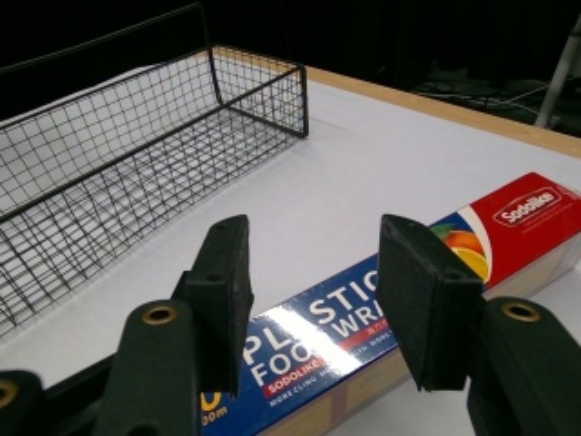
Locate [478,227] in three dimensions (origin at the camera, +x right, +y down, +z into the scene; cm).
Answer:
(11.0, 0.6, 23.3)

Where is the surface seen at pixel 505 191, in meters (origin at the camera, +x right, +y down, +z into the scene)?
(0.138, -0.017, 0.256)

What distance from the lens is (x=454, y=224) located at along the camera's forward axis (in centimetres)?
23.6

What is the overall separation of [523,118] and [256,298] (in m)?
1.853

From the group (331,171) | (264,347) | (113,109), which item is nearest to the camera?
(264,347)

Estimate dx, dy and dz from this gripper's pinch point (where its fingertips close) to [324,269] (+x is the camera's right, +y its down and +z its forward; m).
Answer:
(0.018, 0.029, 0.176)

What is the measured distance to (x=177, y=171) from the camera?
39.4 cm

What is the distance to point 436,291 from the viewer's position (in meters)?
0.071

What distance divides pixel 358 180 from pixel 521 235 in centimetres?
16.0

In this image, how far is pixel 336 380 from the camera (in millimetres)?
169

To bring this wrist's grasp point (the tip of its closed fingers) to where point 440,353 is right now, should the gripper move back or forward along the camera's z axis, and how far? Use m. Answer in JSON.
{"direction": "back", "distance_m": 0.038}

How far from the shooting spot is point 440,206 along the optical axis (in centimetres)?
33.2

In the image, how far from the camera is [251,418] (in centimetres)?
15.8

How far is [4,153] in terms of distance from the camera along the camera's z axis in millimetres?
438

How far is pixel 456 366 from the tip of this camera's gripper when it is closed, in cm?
4.9

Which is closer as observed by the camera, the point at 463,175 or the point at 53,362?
the point at 53,362

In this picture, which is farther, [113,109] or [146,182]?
[113,109]

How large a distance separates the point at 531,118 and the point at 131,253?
1.894 metres

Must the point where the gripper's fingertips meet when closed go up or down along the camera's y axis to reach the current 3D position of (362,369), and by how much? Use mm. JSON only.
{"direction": "down", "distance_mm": 58}

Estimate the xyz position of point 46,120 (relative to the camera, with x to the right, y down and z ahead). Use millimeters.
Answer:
(-315, -125, 497)

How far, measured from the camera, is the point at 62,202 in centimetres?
36.7

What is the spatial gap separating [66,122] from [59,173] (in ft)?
0.370

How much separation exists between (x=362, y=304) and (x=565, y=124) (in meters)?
1.898

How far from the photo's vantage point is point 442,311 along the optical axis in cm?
7.2

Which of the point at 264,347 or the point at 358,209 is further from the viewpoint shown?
the point at 358,209

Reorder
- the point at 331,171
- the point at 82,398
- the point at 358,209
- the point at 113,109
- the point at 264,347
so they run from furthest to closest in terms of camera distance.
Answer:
the point at 113,109, the point at 331,171, the point at 358,209, the point at 264,347, the point at 82,398

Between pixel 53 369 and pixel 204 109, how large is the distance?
1.134ft
